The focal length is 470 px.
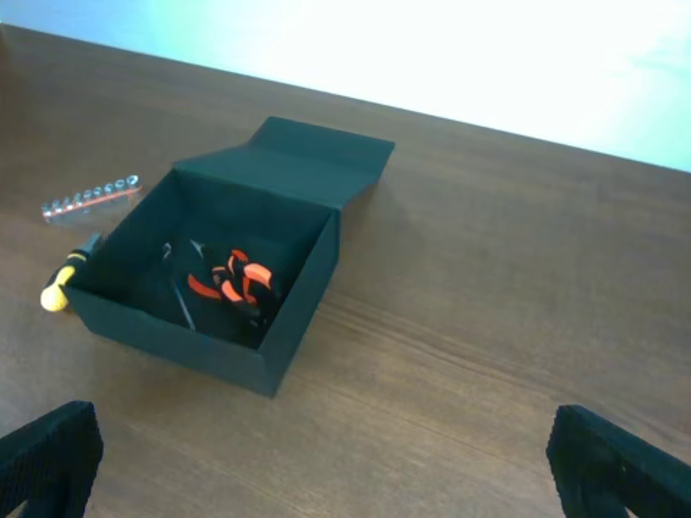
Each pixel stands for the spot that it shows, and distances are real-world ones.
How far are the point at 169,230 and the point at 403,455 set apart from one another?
34.7cm

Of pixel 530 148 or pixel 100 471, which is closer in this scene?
pixel 100 471

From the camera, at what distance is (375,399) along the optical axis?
428 mm

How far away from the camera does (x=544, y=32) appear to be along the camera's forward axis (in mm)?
606

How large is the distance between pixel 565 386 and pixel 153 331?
0.380 m

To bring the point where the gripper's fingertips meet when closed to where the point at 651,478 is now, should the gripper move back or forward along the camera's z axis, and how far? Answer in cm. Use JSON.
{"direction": "back", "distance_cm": 2.6}

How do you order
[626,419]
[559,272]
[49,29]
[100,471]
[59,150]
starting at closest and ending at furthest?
[100,471] < [626,419] < [559,272] < [59,150] < [49,29]

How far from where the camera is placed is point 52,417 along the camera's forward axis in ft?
0.264

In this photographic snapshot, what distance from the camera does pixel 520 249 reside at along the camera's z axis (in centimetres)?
55.7

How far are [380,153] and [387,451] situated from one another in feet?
1.372

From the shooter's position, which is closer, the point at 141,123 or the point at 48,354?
the point at 48,354

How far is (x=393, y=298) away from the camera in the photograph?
503 millimetres

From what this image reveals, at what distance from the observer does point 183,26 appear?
78.7 centimetres

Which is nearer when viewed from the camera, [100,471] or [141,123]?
[100,471]

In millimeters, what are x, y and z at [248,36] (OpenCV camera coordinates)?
(-161, -367, 760)

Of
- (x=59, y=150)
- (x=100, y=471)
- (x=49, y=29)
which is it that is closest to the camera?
(x=100, y=471)

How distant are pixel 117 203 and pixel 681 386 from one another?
2.143ft

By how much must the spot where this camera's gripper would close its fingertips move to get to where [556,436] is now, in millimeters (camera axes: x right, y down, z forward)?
(47, 1, 1)

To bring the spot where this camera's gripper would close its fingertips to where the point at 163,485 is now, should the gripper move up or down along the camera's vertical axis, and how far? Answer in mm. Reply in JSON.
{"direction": "down", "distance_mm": 150}

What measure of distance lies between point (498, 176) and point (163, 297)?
45.9cm

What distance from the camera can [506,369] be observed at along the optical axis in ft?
1.484

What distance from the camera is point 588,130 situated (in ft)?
2.215

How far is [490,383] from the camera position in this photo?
1.452 ft

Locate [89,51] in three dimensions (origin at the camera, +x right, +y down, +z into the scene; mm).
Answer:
(-488, -397, 861)

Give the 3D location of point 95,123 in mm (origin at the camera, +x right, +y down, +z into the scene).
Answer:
(-389, -212, 705)

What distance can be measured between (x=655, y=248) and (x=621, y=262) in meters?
0.056

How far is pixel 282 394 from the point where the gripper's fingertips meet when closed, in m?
0.348
